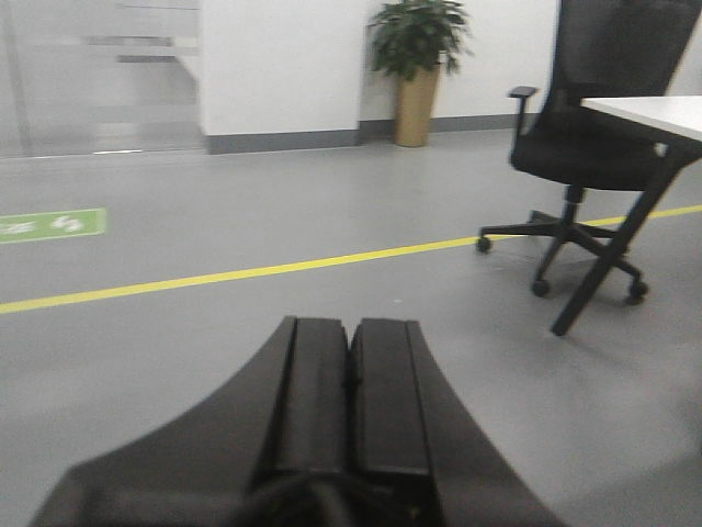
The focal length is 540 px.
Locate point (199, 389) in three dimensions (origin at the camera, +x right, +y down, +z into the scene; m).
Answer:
(-0.348, 0.380, 1.380)

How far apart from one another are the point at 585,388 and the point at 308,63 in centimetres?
244.7

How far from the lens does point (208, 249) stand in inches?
82.40

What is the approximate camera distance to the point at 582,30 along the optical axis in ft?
6.785

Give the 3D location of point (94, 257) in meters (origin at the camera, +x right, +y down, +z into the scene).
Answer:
(-0.873, 0.068, 1.976)

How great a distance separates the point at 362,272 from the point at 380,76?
205.7cm

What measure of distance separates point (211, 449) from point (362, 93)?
146.35 inches

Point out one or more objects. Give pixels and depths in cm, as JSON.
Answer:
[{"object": "white table", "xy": [647, 115], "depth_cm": 138.2}, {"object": "potted plant", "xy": [417, 66], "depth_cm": 344.7}, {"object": "green floor marking", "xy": [54, 225], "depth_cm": 219.0}, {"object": "grey floor", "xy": [221, 210], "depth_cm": 245.3}, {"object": "office chair", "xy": [581, 144], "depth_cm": 195.9}]

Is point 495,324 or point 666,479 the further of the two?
point 495,324

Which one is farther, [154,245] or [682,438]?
[154,245]

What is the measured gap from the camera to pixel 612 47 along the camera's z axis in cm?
201.8

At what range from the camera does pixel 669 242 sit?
2.451 metres

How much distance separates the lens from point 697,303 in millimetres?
1949

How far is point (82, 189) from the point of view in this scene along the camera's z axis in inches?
101.08

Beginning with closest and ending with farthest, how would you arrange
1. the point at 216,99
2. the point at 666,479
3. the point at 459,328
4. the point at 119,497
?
the point at 119,497
the point at 666,479
the point at 459,328
the point at 216,99

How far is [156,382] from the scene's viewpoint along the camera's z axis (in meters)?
1.392

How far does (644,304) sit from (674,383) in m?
0.450

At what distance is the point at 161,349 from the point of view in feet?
4.962
